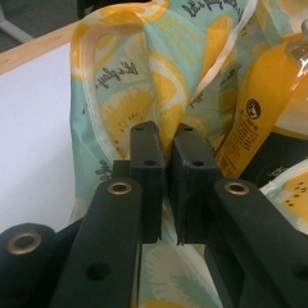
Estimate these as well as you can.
Camera-to-surface at (56, 206) range?
Answer:
22.0 cm
What distance is the surface at (112, 285) from the camera at?
Answer:
4.8 cm
Along the viewing direction, how far away is the surface at (113, 14)?
Answer:
10.9 cm
Along the viewing direction, how far away is the surface at (21, 163)?
Answer:
24.0 cm
need distance the surface at (21, 163) to the surface at (46, 119)
Answer:
5.7 cm
Compare the depth of the surface at (182, 198) and the surface at (46, 119). Which is farther?
Answer:
the surface at (46, 119)
What is the depth value of the surface at (121, 38)?
Answer:
11.5 cm
